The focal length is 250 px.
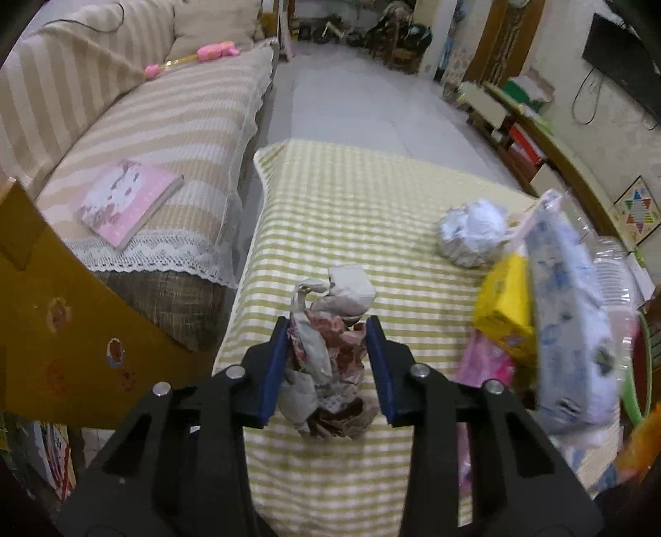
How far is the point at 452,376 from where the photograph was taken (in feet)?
0.558

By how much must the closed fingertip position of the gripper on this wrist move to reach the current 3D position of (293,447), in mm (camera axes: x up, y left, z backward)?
(-89, 23, -2)

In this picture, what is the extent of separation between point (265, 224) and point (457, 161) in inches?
53.76

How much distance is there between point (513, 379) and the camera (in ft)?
0.469

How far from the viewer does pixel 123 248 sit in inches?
9.94

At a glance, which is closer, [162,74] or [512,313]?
[512,313]

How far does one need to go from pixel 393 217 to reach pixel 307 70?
2295mm

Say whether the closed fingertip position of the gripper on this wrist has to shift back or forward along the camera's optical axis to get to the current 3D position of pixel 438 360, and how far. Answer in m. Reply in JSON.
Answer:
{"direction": "forward", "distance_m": 0.047}

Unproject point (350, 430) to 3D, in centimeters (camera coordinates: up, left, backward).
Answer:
(-8.4, -1.0, -10.4)

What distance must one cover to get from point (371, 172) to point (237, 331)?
228 millimetres

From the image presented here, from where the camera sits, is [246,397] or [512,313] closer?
[246,397]

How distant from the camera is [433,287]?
215 mm

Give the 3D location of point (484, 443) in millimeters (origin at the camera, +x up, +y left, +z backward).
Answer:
(-52, -43, -47)

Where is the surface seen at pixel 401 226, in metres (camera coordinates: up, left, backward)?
(0.033, -0.072, -0.249)

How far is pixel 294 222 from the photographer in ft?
0.760

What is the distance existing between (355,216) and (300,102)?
1470 mm

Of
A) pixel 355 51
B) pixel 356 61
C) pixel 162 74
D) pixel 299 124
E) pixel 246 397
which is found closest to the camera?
pixel 246 397

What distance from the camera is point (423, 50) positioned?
1971 mm

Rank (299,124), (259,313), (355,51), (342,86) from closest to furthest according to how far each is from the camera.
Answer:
(259,313), (299,124), (342,86), (355,51)

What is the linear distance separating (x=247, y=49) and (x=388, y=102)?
3.552ft

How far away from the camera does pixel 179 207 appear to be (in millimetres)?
300

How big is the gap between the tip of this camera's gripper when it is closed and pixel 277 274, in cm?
8.5

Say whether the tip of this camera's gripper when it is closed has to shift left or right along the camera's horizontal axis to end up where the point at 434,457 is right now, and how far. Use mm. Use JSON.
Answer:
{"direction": "right", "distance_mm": 24}

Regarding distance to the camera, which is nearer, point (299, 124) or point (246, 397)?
point (246, 397)

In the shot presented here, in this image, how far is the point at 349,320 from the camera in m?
0.122

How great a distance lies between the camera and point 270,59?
928 millimetres

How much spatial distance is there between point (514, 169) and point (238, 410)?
1795 mm
